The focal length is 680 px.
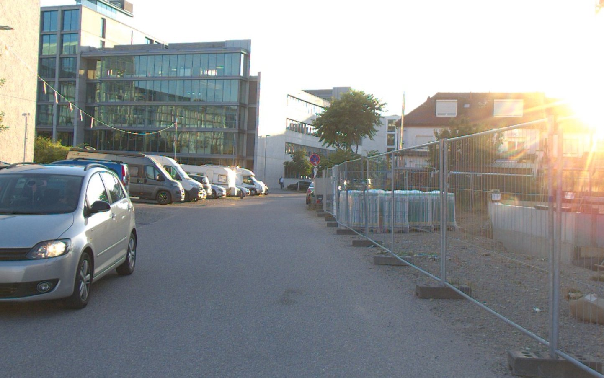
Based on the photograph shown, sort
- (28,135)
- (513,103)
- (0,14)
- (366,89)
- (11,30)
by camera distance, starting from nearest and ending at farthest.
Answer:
(11,30), (0,14), (28,135), (366,89), (513,103)

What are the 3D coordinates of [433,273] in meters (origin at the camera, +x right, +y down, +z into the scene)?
(2.14, 1.31, 11.10)

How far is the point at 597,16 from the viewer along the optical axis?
17.6 meters

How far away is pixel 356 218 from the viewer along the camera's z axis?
19879 mm

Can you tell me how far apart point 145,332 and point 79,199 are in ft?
9.13

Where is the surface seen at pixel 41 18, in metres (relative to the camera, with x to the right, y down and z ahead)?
(-11.55, -7.19, 29.56)

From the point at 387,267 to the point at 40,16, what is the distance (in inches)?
927

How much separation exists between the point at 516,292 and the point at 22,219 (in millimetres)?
6428

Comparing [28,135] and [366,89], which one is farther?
[366,89]

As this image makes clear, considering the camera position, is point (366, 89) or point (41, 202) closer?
point (41, 202)

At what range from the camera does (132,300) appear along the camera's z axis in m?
8.18

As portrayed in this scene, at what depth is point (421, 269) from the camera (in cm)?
1152

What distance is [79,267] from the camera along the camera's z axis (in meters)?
7.53

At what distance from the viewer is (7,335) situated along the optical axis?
638cm

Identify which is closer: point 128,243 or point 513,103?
point 128,243

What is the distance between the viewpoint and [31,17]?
28.9 m

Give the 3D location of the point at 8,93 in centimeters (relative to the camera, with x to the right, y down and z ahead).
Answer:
(-1214, -377, 2761)

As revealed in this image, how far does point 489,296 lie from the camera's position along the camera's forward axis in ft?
29.5

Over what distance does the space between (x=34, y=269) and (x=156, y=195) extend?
29.6 meters

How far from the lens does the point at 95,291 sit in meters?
8.01

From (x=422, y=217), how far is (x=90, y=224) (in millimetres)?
14468

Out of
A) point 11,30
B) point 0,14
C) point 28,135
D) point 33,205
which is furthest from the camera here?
point 28,135

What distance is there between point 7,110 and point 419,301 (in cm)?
2397
